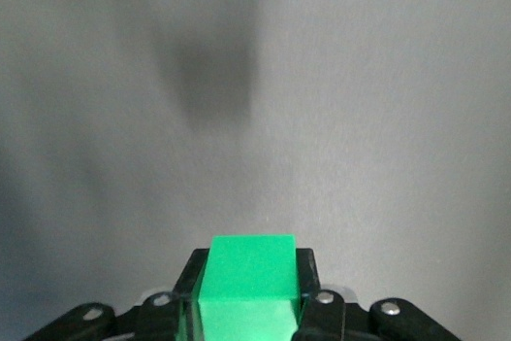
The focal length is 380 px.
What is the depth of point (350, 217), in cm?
25.6
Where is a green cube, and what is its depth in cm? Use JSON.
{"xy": [249, 295], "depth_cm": 13.0}
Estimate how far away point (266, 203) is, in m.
0.25
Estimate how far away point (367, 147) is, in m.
0.23
